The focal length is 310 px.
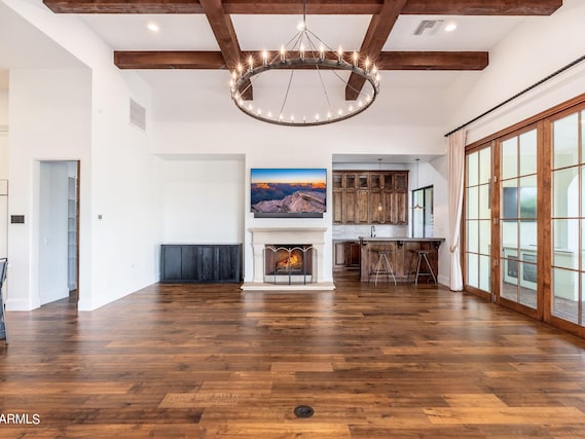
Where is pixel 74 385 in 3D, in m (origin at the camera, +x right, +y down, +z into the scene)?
(-1.73, 1.32, 2.45)

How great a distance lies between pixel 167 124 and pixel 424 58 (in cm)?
514

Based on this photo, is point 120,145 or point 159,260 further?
point 159,260

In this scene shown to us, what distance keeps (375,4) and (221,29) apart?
2.02 metres

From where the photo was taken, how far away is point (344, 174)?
8.96 meters

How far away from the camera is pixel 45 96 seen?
4576 millimetres

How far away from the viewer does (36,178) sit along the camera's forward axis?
4644 mm

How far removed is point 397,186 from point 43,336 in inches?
329

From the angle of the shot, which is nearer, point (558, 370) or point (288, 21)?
point (558, 370)

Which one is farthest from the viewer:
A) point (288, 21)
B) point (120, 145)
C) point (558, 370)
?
point (120, 145)

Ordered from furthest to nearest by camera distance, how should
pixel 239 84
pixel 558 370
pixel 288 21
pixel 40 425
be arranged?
pixel 288 21 > pixel 239 84 > pixel 558 370 > pixel 40 425

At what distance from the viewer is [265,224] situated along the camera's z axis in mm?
6634

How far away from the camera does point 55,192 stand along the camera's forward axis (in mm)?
5093

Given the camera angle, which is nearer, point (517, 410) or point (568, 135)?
point (517, 410)

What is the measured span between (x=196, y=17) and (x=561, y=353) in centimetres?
587

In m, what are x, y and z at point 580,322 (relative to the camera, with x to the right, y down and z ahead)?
(3.29, 1.18, 3.47)

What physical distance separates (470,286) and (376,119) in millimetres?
3808

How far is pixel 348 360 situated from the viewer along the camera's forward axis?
2.87 m

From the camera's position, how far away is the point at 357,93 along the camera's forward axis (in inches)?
238

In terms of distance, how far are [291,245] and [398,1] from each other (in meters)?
4.52

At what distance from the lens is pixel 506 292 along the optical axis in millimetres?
4744

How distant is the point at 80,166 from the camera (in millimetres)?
4540

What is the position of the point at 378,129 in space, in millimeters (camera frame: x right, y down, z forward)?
(1857, -1941, 6551)
